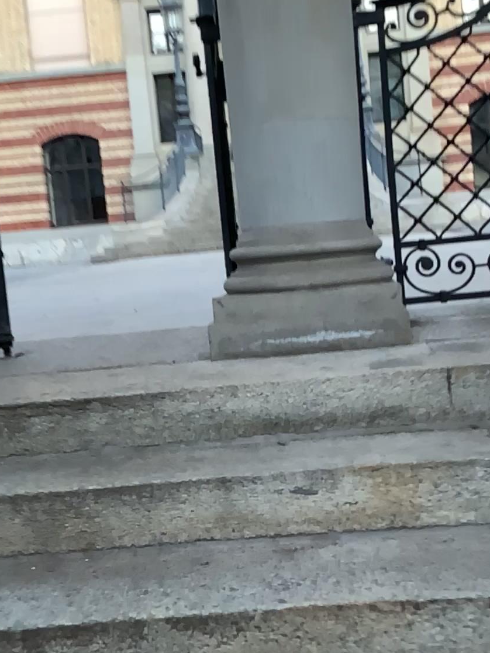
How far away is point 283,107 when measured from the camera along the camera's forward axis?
261cm

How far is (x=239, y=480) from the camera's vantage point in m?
1.93

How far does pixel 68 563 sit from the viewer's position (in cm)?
182

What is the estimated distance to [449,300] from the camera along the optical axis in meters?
3.30

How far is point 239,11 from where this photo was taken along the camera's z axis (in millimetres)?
2646

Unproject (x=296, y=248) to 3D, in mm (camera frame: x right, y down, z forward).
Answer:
(147, -223, 2643)

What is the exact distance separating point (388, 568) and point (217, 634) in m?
0.33

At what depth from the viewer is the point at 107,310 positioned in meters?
4.43

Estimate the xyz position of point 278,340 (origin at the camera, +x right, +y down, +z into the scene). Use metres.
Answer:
(0.09, 0.04, 2.57)

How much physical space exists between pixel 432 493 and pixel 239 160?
1.30 m

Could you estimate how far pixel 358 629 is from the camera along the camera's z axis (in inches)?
59.2

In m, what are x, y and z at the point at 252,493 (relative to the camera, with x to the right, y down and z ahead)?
(0.02, 0.34, 1.90)

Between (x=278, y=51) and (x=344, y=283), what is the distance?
68cm

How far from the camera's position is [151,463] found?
6.75 ft

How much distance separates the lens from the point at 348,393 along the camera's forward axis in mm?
2141
